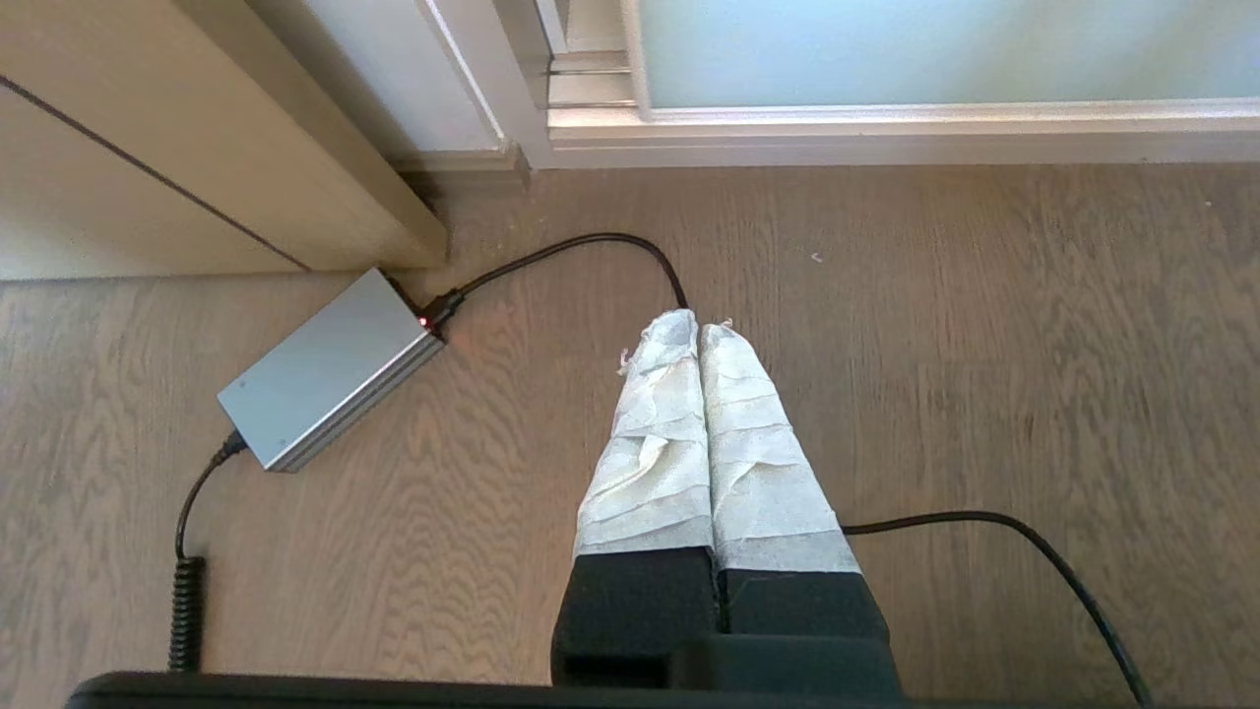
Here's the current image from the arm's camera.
Input: Determine the physical width of the grey power box.
Output: 11.4 centimeters.
Input: Determine the length of the grey power box.
Output: 21.7 centimeters.
Input: How far back from the lens is the grey power box?
Output: 67.5 centimeters.
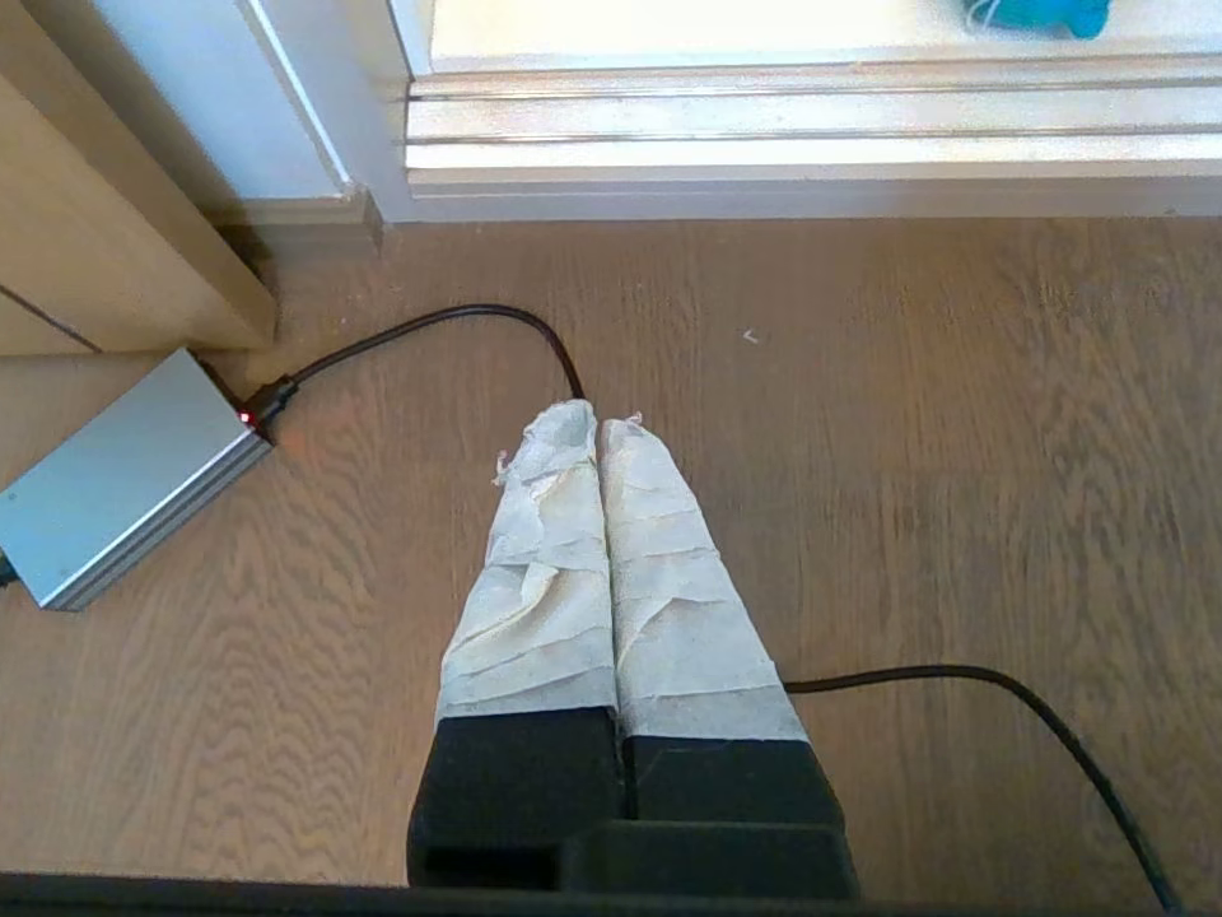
Input: How far back from the lens is the grey power box?
Output: 67.9 centimeters.
